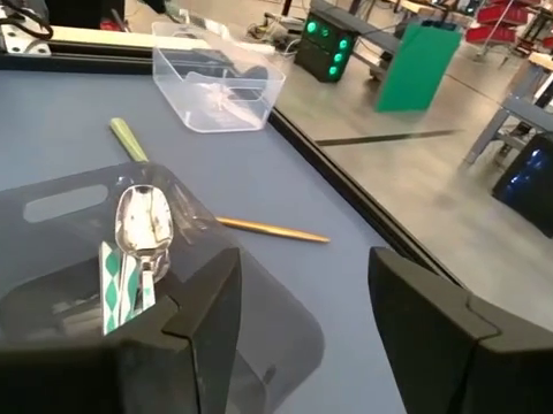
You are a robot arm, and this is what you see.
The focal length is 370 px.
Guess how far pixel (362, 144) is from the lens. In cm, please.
278 cm
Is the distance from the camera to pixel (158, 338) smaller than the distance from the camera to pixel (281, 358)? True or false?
True
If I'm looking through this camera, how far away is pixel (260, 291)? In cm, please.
32 cm
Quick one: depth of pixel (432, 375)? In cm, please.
7 cm
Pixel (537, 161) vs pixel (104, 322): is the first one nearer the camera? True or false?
False
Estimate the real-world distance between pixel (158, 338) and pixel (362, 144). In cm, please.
284 cm
